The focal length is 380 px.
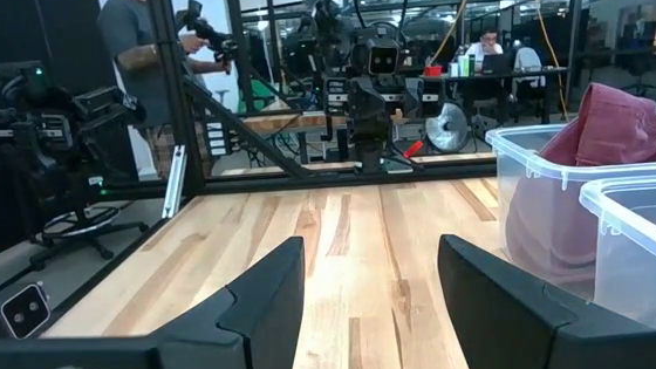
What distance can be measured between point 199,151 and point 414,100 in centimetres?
44.0

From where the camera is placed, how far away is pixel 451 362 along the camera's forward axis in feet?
1.013

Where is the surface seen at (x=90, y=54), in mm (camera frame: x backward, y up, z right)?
(-2979, 992, -1808)

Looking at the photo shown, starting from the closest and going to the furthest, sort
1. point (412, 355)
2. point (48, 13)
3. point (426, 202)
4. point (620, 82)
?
point (412, 355) → point (426, 202) → point (48, 13) → point (620, 82)

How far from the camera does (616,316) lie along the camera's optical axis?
6.0 cm

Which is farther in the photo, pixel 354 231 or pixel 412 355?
pixel 354 231

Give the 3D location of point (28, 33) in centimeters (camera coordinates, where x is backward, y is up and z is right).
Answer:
(-255.6, 98.2, -194.4)

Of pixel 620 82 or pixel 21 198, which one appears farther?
pixel 620 82

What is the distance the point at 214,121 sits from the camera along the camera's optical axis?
792 millimetres

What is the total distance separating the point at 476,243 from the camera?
49.9 cm

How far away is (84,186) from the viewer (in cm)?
81.5

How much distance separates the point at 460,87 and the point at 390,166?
4081mm

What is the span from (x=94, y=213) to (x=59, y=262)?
0.427 metres

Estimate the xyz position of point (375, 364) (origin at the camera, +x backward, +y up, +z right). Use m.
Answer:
(-0.316, -0.152, 0.040)

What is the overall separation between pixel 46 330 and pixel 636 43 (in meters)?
5.437

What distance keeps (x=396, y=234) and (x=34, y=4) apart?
314.7 centimetres

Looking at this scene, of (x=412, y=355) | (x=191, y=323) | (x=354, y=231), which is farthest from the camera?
(x=354, y=231)

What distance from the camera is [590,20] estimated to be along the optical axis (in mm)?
4031

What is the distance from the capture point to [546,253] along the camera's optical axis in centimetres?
35.8

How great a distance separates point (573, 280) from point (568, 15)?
4.794 m

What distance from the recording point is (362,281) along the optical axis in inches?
17.21

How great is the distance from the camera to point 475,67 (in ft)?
13.980

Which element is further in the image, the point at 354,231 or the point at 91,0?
the point at 91,0
